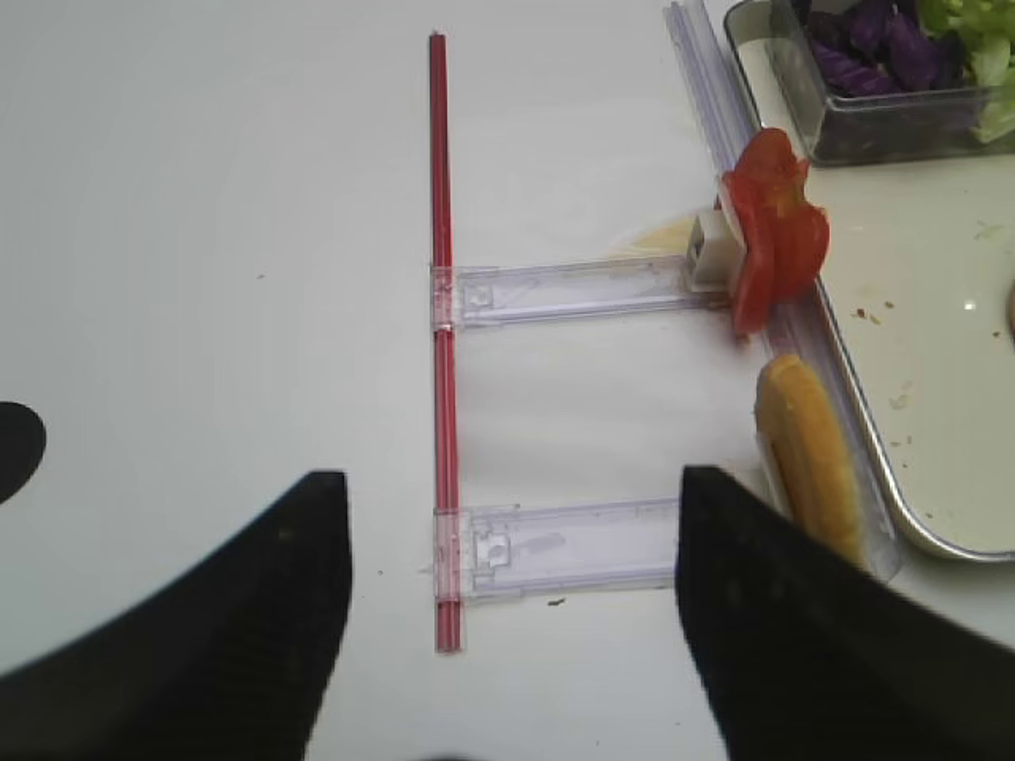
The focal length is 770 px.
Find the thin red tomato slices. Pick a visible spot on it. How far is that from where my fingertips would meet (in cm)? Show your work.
Where the fingertips would meet: pixel (515, 523), depth ≈ 12.1 cm
Thin red tomato slices: pixel (777, 240), depth ≈ 36.4 cm
Forward = object depth − fingertip depth = 36.4 − 12.1 = 24.3 cm
Right of the fingertips ≈ 12.4 cm
Down from the fingertips ≈ -7.7 cm
Total distance = √(forward² + right² + down²) = √(24.3² + 12.4² + (-7.7)²) = 28.3 cm
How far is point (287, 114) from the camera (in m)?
0.496
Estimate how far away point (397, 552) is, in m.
0.335
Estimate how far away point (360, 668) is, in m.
0.311
